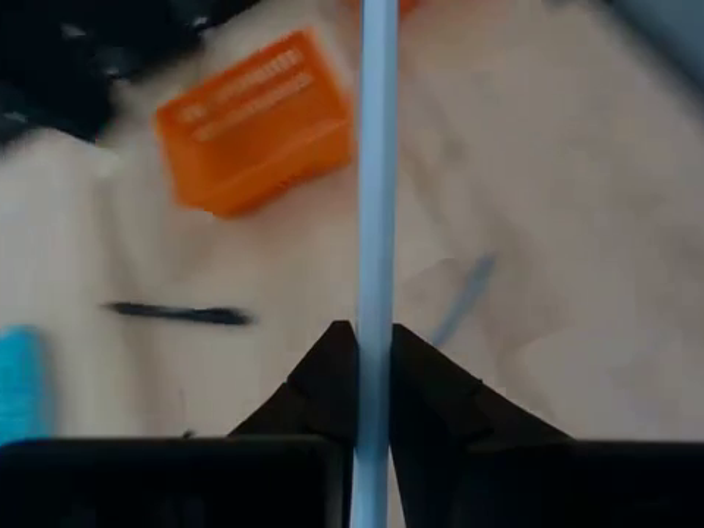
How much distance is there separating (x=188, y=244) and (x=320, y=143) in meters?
0.153

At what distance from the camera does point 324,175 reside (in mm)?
407

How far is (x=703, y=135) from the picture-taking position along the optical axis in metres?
0.340

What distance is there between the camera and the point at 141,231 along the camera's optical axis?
0.437 metres

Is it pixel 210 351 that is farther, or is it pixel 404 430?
pixel 210 351

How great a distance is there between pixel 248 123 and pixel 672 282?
36.2 centimetres

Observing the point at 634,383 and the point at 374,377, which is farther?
the point at 634,383

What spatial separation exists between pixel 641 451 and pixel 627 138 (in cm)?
37.8

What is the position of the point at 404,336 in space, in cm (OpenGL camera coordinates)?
(1.0, -1.5, -9.7)

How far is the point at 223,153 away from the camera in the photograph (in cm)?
44.1

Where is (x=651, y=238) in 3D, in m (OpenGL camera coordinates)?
(0.201, 0.017, -0.324)

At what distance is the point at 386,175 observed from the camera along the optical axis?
0.093 m

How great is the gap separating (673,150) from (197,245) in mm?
377

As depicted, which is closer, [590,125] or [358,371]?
[358,371]

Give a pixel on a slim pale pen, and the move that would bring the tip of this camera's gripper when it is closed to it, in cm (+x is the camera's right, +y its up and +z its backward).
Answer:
[373,162], offset (-0.2, 4.0, 1.7)

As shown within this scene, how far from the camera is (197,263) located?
408 millimetres

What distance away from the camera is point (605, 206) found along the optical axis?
1.114ft

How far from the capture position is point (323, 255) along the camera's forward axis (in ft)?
1.248
